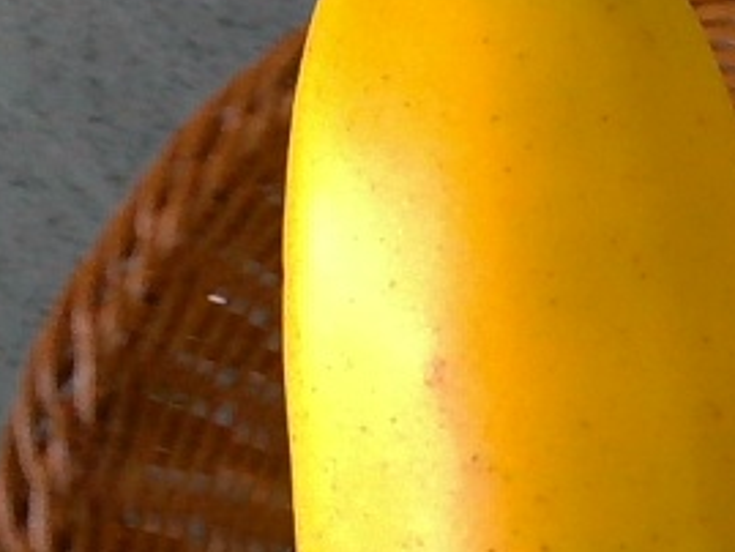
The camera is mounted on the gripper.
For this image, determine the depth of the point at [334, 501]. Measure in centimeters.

Estimated at 7.6 cm.

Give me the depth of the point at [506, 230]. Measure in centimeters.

Roughly 7.1 cm.

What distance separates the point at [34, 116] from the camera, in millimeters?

It's about 303 mm away.

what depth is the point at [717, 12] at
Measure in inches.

It's about 8.1 in away.

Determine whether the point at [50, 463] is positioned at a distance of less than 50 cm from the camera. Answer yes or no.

Yes.

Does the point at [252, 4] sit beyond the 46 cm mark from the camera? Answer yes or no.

No.

